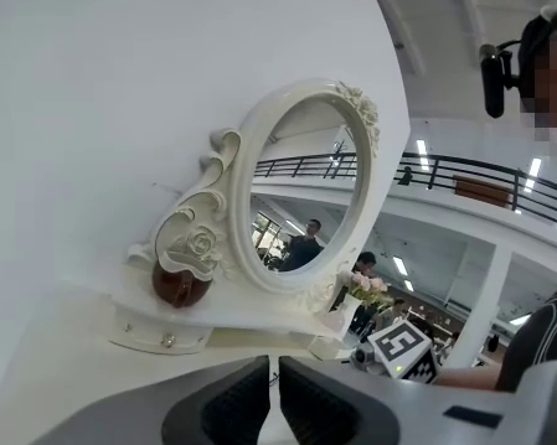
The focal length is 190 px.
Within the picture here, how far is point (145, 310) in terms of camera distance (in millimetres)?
203

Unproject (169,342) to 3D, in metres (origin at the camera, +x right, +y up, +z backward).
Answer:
(-0.170, -0.179, -0.222)

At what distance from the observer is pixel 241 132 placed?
1.282 ft

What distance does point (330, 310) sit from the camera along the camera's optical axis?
699 mm

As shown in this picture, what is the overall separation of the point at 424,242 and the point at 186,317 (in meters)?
3.856

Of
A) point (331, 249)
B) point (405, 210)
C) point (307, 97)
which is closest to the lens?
point (307, 97)

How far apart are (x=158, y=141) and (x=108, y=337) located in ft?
1.162

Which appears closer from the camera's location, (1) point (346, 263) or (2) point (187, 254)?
(2) point (187, 254)

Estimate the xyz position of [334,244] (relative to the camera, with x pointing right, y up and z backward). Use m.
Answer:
(0.214, -0.081, -0.699)

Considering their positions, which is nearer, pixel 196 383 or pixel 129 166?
pixel 196 383

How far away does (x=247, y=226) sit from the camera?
41.7 centimetres

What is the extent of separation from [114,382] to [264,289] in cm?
39.9

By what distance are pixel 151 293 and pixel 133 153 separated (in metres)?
0.258

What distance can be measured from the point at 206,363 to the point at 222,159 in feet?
1.290

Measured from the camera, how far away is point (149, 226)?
33.0 centimetres

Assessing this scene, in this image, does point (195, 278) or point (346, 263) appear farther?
point (346, 263)

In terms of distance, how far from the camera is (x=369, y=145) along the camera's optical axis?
65.2 centimetres

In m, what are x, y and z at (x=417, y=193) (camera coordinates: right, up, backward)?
(2.079, 0.508, -2.521)

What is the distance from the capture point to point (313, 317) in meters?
0.641

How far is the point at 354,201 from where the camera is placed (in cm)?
73.1

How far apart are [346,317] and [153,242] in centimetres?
72.0

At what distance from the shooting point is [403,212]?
8.490 feet

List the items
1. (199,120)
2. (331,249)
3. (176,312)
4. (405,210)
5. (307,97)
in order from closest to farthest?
(176,312), (199,120), (307,97), (331,249), (405,210)
